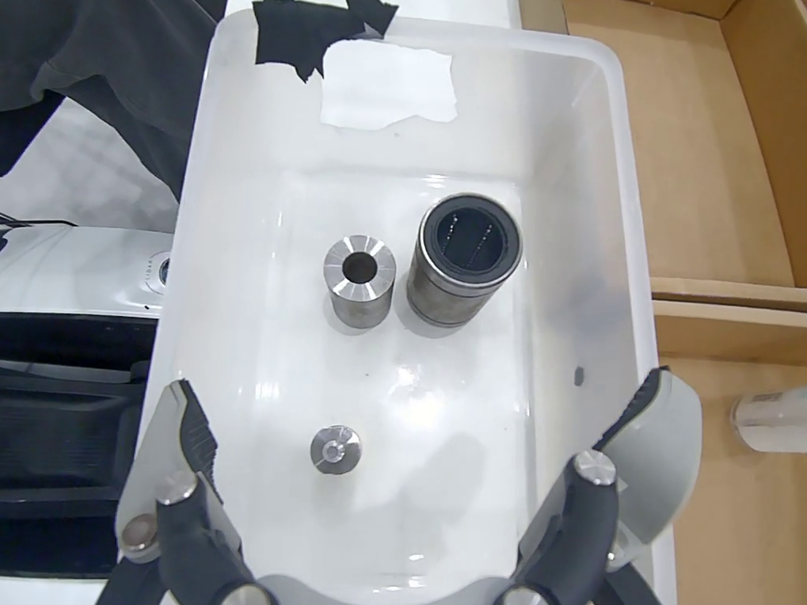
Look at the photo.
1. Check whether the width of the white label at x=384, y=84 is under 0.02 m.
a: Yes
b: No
b
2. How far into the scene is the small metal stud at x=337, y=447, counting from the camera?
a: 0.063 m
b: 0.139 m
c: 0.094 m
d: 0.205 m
d
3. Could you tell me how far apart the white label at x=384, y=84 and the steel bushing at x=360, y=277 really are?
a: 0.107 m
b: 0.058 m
a
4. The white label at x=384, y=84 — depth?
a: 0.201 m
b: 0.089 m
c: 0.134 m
a
